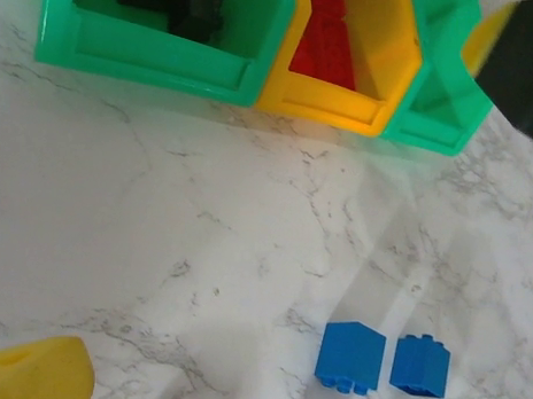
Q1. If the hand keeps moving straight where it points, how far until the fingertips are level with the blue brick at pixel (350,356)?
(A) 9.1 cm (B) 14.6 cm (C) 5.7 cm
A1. B

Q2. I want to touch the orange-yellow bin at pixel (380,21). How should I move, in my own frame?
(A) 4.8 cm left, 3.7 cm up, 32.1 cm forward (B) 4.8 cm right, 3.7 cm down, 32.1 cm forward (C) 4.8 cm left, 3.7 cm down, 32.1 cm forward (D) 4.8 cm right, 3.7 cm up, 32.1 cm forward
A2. D

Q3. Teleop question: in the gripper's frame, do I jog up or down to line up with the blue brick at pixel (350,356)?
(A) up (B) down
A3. B

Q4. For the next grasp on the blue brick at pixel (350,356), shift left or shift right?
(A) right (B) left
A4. A

